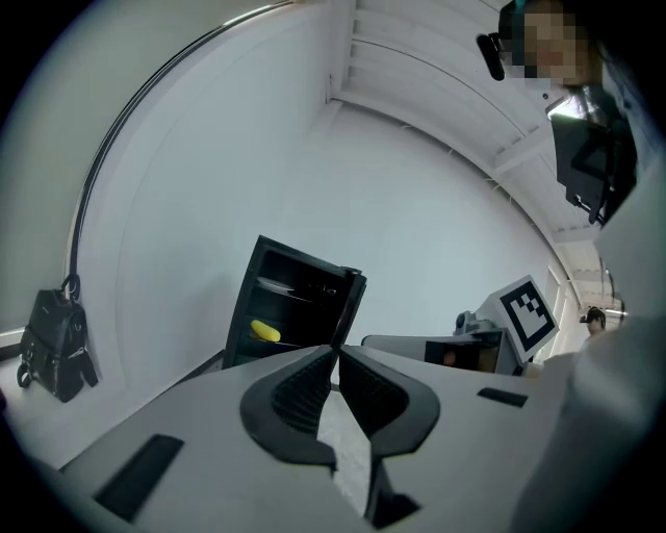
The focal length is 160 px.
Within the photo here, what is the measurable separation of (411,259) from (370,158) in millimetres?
991

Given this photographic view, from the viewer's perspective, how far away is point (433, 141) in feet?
4.300

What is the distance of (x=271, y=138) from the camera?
31.26 inches

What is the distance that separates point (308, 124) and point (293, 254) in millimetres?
1407

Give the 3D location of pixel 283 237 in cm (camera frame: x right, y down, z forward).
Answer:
(-39.1, -22.5, 118.7)

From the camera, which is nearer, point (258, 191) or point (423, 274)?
point (258, 191)

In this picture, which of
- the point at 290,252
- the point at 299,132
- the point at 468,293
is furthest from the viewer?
the point at 468,293

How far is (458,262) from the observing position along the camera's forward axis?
1285 mm

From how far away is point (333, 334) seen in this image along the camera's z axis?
56.7 cm

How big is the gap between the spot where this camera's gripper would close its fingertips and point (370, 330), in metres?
1.264

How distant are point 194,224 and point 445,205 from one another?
1913 millimetres

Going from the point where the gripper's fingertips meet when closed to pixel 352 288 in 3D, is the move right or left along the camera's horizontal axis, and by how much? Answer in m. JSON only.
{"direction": "right", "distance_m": 0.062}

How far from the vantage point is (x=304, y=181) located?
3.964ft

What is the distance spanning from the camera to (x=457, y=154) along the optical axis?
132.0 centimetres

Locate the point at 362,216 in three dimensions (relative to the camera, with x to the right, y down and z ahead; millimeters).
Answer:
(239, -416, 1241)

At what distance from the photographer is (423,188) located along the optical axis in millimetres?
1281

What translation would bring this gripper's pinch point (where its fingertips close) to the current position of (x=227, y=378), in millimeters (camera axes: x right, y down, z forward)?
(-58, 0, -53)

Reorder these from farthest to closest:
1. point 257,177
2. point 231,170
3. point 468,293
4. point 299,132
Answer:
point 468,293 > point 299,132 > point 257,177 > point 231,170

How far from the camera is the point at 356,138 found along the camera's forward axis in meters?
1.263

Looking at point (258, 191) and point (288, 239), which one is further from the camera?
point (288, 239)

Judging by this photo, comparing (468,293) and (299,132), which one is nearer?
(299,132)

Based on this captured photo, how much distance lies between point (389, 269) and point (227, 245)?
1181mm

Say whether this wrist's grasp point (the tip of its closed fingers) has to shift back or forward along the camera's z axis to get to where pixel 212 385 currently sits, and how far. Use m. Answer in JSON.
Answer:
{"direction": "back", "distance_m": 0.061}

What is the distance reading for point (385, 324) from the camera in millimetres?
1244

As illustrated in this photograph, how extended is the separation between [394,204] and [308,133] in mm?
1061

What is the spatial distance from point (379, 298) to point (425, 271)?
48.2 centimetres

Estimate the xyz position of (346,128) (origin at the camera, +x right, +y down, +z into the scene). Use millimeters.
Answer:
(124, -1375, 1263)
